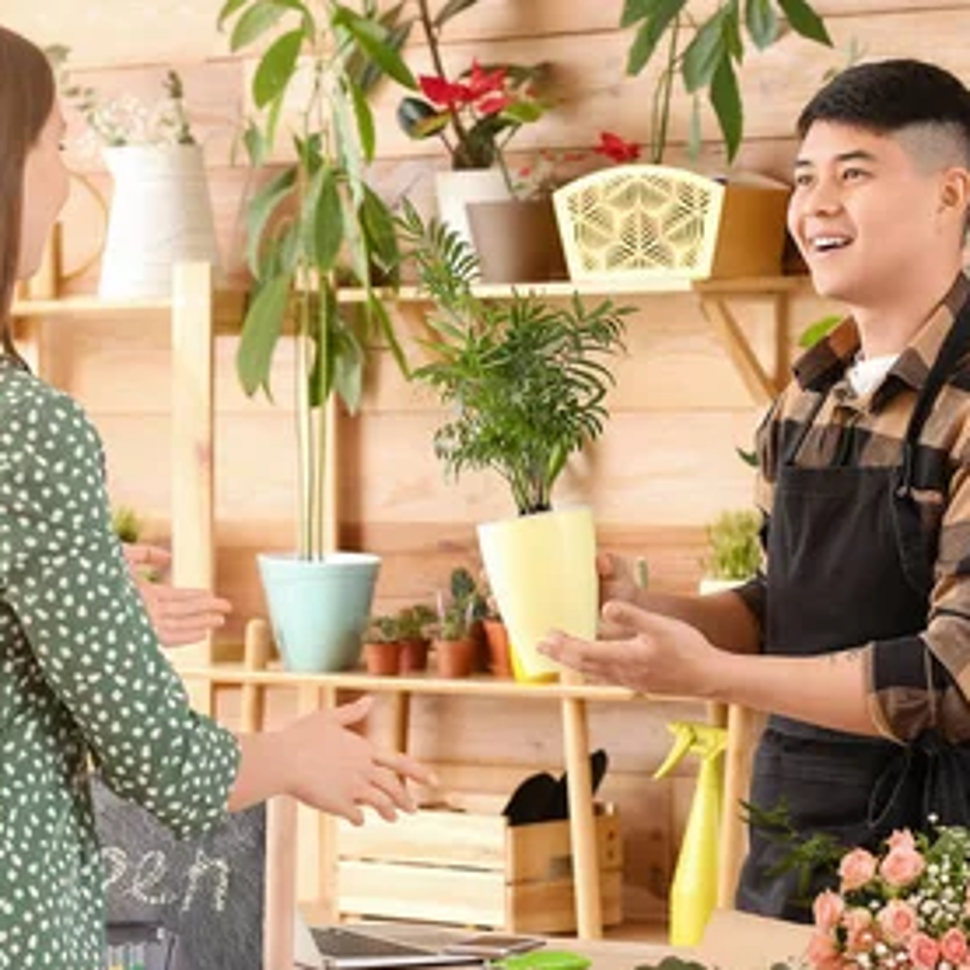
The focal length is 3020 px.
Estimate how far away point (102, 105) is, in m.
4.613
